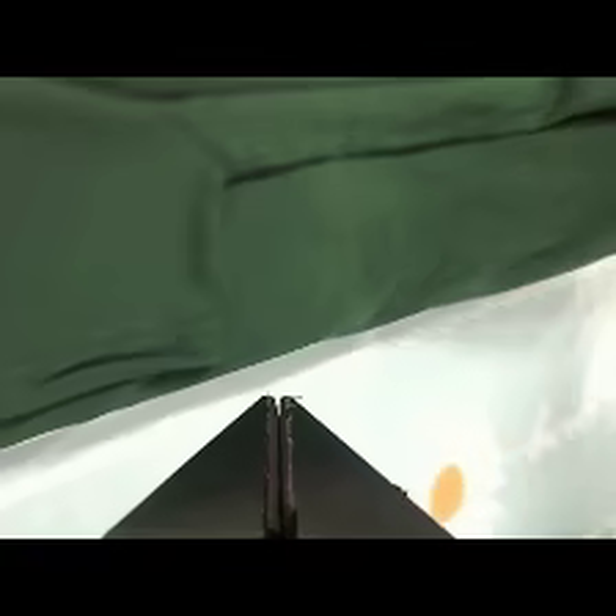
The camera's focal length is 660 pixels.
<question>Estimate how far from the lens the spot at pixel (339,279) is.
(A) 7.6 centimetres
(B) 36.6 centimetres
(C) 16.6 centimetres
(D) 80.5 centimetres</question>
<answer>B</answer>
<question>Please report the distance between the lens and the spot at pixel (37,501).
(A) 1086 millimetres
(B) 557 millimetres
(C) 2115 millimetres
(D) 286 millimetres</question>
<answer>D</answer>
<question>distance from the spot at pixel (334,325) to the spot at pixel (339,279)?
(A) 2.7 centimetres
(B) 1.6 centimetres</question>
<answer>A</answer>
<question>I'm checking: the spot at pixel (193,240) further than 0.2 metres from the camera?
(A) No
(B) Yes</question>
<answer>B</answer>
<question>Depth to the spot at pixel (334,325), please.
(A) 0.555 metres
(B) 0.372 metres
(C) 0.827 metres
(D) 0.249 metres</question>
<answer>B</answer>
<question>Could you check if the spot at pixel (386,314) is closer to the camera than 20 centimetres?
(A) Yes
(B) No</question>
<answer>B</answer>
